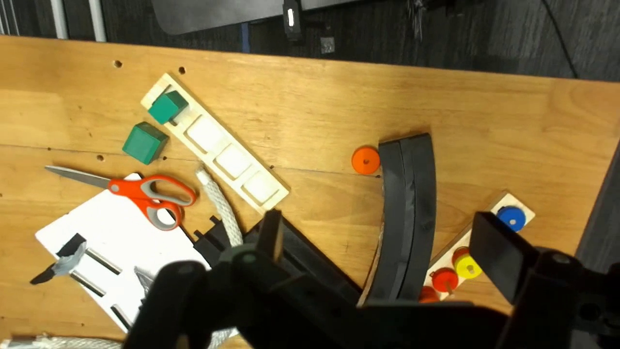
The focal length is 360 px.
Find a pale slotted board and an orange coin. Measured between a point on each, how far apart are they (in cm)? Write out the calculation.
Pale slotted board: at (232, 162), depth ≈ 48.3 cm
Orange coin: at (365, 160), depth ≈ 47.2 cm
Difference in the image plane ≈ 17.9 cm
Depth difference = 48.3 - 47.2 = 1.1 cm
Total distance = √(difference in the image plane² + depth difference²) = √(17.9² + 1.1²) = 17.9 cm
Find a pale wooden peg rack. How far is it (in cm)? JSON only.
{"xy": [508, 198], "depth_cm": 48.3}
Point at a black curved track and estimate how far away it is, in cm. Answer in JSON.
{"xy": [407, 194], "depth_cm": 45.5}
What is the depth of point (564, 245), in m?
0.507
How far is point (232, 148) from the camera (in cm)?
47.6
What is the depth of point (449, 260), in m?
0.521
